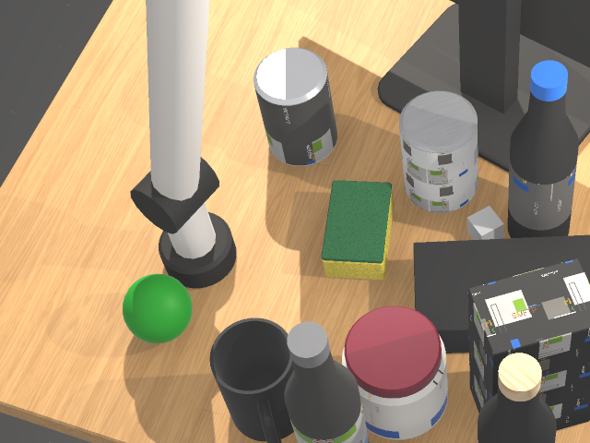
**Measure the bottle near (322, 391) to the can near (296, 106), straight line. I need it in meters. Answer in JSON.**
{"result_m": 0.350}

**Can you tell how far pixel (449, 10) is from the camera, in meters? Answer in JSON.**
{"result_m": 1.325}

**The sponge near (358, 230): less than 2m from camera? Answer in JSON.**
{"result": true}

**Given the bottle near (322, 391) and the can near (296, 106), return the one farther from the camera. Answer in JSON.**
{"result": "can"}

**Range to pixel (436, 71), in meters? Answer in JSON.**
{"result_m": 1.279}

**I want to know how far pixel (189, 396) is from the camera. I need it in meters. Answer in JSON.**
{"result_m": 1.115}

